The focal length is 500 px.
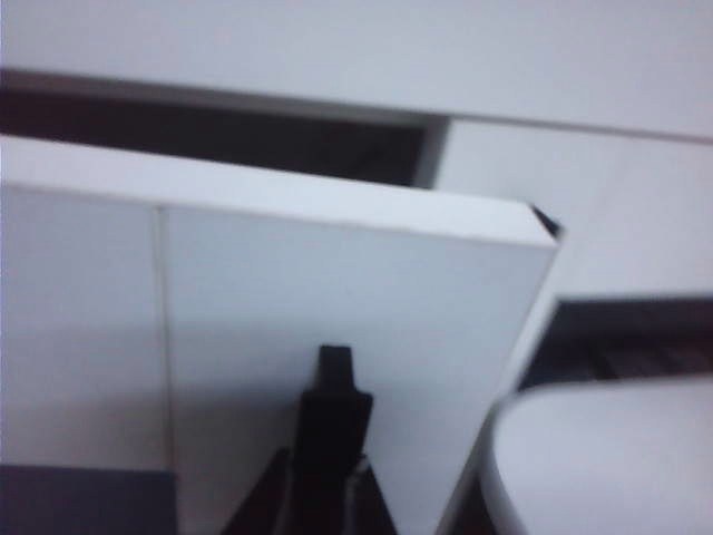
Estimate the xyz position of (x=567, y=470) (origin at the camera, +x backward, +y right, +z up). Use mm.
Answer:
(-173, 68, -69)

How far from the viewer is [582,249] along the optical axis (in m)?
0.208

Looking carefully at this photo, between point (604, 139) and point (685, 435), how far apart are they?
119 millimetres

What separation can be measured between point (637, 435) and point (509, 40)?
15.0 centimetres

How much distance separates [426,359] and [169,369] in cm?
5.4

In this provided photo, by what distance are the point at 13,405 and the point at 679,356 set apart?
0.870 ft

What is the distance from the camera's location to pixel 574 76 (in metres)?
0.157

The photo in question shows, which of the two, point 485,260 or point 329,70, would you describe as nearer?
point 485,260

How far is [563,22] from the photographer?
0.145m

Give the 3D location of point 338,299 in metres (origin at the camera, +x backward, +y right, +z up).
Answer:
(-0.098, -0.005, -0.006)

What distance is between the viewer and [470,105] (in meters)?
0.154

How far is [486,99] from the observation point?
154mm

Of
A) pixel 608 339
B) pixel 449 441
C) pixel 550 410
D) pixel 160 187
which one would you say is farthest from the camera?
pixel 608 339

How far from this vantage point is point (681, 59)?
163 millimetres

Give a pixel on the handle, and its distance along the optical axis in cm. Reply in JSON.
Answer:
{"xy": [332, 407], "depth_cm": 8.7}

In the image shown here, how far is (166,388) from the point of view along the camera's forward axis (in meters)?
0.110

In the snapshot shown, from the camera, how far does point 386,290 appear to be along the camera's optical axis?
97 millimetres

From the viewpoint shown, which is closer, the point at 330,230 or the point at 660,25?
the point at 330,230
